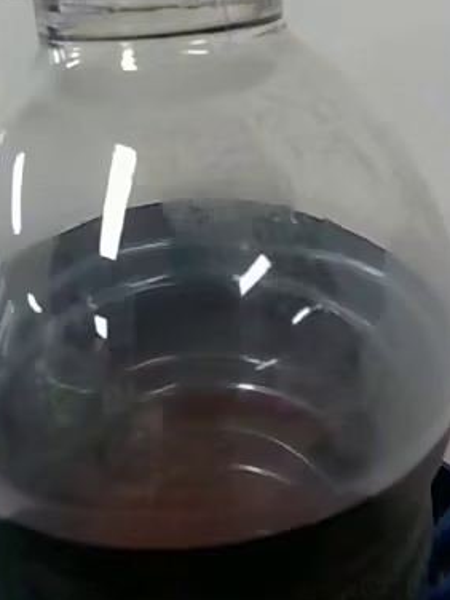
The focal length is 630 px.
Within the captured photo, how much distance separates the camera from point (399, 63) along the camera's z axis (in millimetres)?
212

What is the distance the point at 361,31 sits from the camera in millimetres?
209

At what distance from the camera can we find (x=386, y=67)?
0.700 ft

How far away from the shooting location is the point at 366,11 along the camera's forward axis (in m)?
0.205

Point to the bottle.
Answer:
(190,351)

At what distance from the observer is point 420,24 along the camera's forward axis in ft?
0.675
